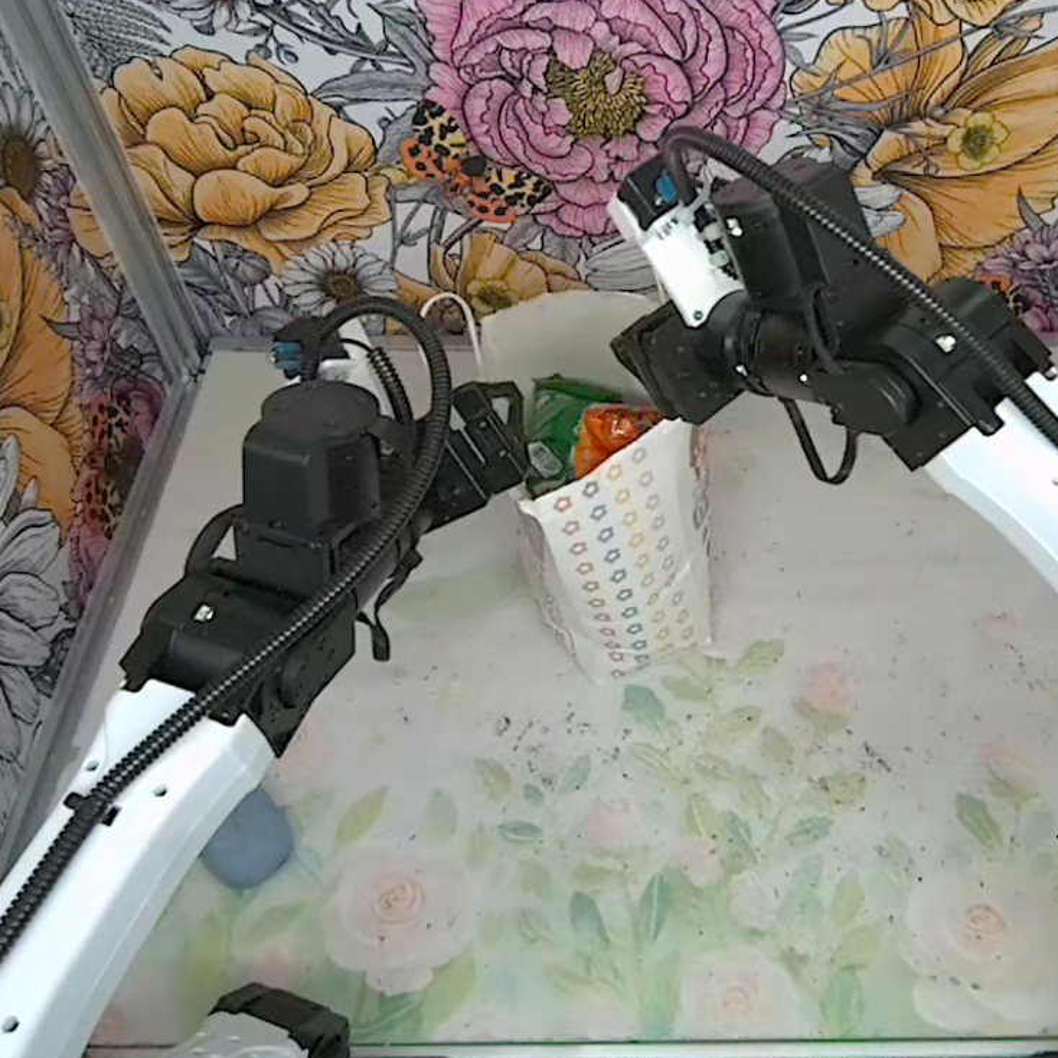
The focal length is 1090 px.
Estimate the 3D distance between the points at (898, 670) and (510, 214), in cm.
60.3
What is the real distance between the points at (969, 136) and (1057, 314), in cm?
28.8
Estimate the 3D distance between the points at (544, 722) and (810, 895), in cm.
26.2
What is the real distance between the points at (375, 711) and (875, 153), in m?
0.712
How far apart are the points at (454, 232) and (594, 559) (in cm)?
49.4
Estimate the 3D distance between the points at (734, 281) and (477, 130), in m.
0.525
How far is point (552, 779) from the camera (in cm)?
91.4
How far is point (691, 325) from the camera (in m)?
0.634
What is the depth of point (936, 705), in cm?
96.7
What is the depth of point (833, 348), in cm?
53.3
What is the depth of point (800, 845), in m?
0.883
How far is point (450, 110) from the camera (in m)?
1.052
